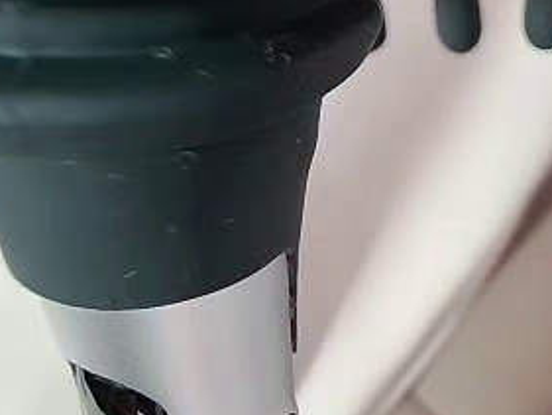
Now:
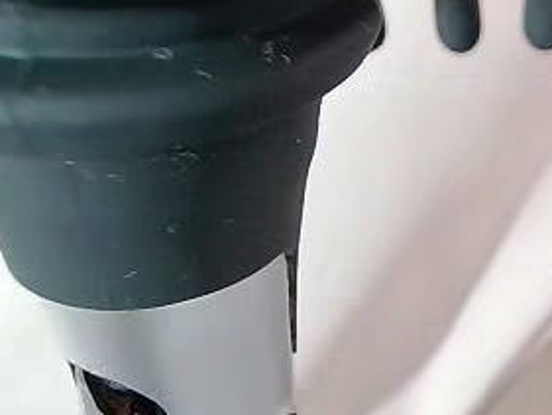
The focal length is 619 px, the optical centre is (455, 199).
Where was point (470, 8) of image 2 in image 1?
on the gripper
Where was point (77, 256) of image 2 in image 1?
on the gripper
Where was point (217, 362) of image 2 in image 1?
on the gripper
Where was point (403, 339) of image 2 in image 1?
out of view
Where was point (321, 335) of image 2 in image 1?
out of view
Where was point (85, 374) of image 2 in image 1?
on the gripper
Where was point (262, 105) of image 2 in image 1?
on the gripper
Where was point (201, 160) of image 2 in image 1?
on the gripper
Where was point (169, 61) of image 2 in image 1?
on the gripper
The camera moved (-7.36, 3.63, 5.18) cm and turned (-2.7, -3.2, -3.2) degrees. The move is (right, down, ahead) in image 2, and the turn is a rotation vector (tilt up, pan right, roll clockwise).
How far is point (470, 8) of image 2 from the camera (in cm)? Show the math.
Same point in image 1: it moves with the camera, so can't triangulate
Estimated depth: about 15.6 cm
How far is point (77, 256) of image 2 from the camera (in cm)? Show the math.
Same point in image 1: it moves with the camera, so can't triangulate
Estimated depth: about 5.2 cm
